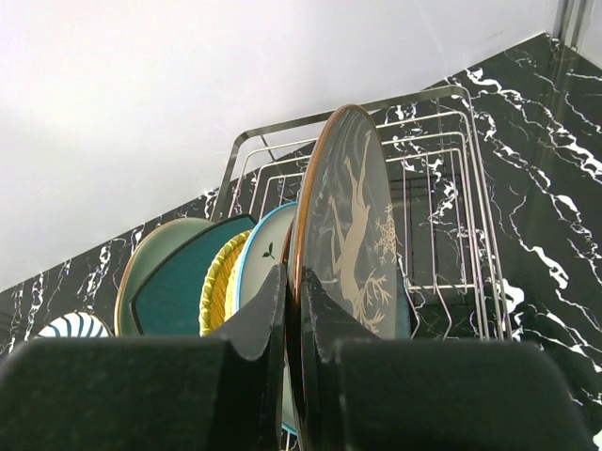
Looking through the camera, the spot at pixel (117, 161) is about 57 cm away.
Taking depth into account, the spot at pixel (582, 272) and the spot at pixel (117, 161) are 62 cm apart.
Taking depth into account, the spot at pixel (535, 170) and the spot at pixel (375, 185) are 31 cm apart.
